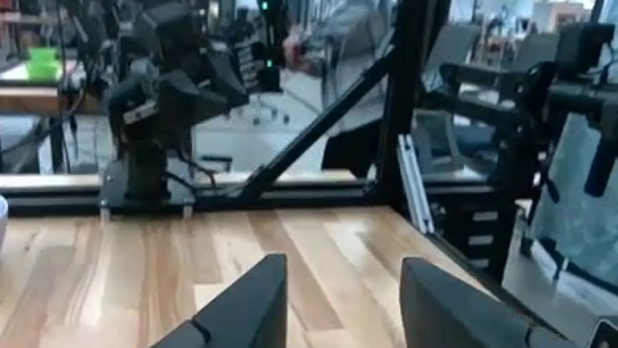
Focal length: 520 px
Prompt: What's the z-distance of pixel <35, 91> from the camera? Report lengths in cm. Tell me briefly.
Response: It's about 162.5 centimetres away.

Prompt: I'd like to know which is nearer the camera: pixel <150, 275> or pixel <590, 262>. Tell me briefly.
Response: Pixel <150, 275> is closest.

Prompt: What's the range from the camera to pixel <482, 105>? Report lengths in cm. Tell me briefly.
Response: Estimated at 91.3 centimetres.

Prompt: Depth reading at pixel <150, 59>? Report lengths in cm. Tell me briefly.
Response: Roughly 56.0 centimetres from the viewpoint.

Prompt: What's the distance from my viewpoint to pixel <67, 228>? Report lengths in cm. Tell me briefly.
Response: Pixel <67, 228> sits about 64.9 centimetres away.

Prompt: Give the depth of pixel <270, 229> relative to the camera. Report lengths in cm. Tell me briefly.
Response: Looks like 69.1 centimetres.

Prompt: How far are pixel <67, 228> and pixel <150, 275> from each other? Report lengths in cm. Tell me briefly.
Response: Around 17.7 centimetres, point to point.

